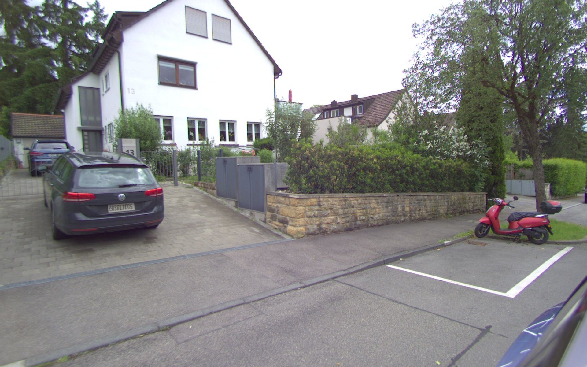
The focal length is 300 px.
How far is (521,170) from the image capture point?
2609 cm

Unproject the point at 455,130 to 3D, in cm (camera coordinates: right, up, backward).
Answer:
(803, 230, -1466)

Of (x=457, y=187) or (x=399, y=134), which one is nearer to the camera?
(x=457, y=187)

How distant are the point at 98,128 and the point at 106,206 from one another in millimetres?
16907

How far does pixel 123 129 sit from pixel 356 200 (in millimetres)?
9581

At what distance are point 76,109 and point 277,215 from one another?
17.8 metres

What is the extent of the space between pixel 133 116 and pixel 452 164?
510 inches

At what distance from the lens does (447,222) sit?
10.9 m

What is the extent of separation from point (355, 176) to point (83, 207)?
6442mm

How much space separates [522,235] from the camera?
7891mm

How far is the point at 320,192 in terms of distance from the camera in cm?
773

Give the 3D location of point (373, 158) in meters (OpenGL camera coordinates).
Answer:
(2.54, 0.61, -9.15)

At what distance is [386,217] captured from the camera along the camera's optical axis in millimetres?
9056

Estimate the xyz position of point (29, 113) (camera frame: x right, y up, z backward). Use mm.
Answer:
(-23006, 5646, -26884)

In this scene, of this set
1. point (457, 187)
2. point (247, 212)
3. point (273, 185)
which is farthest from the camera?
point (457, 187)

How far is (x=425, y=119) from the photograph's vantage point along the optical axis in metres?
17.5

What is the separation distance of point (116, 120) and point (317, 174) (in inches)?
357

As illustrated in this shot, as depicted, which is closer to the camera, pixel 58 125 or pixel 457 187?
pixel 457 187

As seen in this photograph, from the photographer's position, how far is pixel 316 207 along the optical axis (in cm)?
716

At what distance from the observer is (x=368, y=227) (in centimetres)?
835

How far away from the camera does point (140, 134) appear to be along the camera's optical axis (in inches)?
475

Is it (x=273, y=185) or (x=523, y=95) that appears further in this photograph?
(x=523, y=95)

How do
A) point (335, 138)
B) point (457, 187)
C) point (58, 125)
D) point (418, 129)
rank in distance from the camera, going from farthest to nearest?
point (58, 125) > point (335, 138) > point (418, 129) > point (457, 187)
